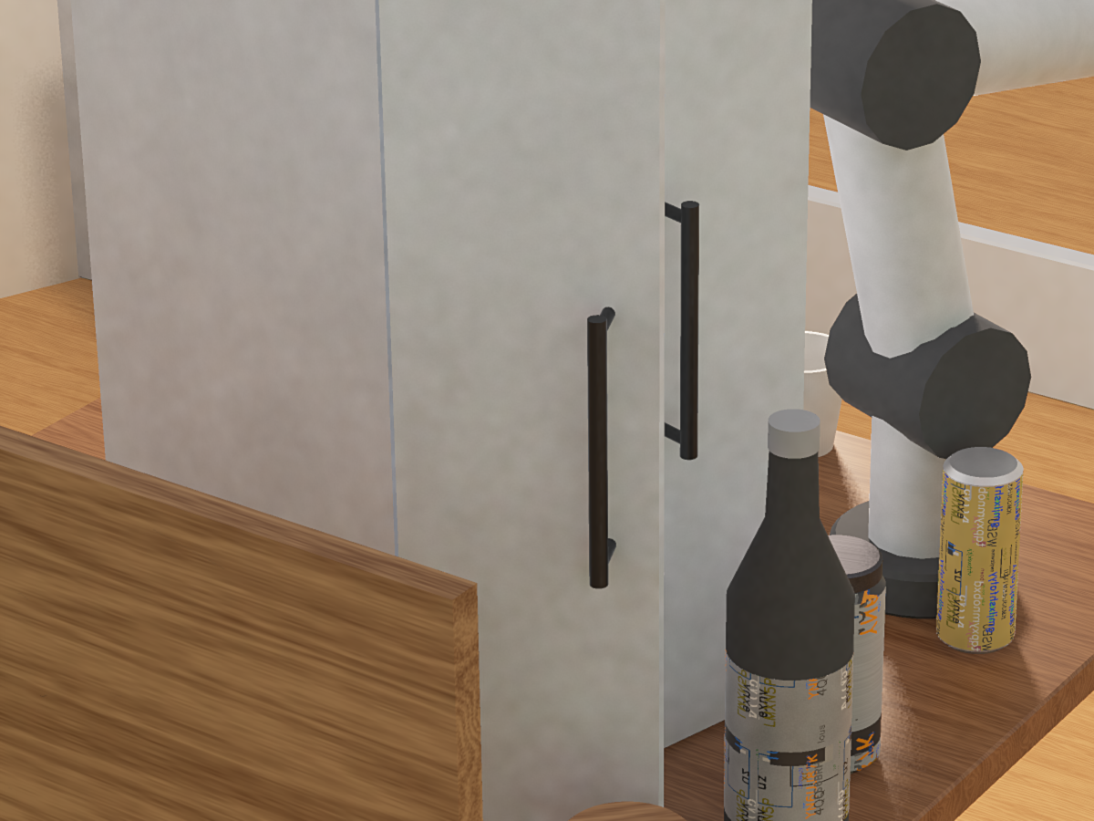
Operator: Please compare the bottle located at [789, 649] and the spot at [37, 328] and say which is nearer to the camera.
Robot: bottle located at [789, 649]
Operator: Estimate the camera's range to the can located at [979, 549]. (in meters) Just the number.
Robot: 2.37
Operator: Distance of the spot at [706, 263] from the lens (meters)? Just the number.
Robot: 2.17
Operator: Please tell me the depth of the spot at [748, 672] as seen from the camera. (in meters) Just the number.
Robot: 2.09
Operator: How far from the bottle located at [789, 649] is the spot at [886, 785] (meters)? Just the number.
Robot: 0.22
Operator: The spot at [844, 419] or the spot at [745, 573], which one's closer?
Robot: spot at [745, 573]
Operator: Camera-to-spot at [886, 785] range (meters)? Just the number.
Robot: 2.26
